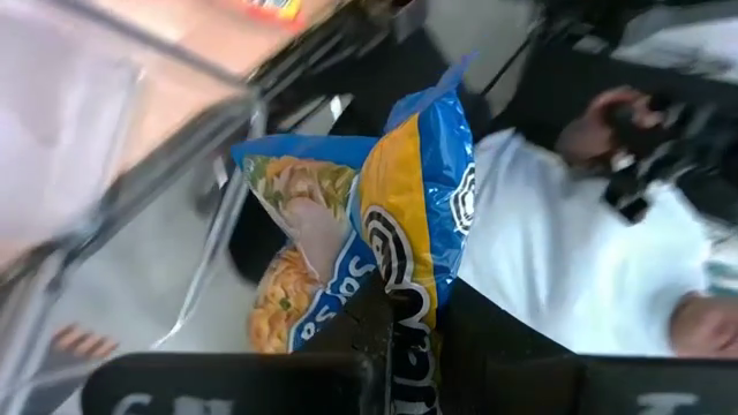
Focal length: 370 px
Prompt: Of the spot at pixel column 206, row 29 and the spot at pixel column 396, row 181, which lies nearer to the camera? Reply in plain English.
Response: The spot at pixel column 396, row 181, by the look of it.

Prompt: Let me know the depth of the blue packet located at column 392, row 219. Reply in plain English.
Response: I'd say 8.1 cm.

Prompt: The spot at pixel column 142, row 183 nearer to the lens than the spot at pixel column 445, row 277?
Response: No.

Prompt: Who's closer to the camera, the spot at pixel column 407, row 144 or the spot at pixel column 175, row 134? Reply in plain English.
Response: I'd say the spot at pixel column 407, row 144.

Prompt: Quick one: depth of the spot at pixel column 389, row 241? Reply in plain English.
Response: The camera is 8.2 cm from the spot at pixel column 389, row 241.

Prompt: Judging from the image, how far is the spot at pixel column 142, row 183 from the blue packet located at column 392, row 219? Reply in plain English.
Response: Somewhere around 25.3 cm.

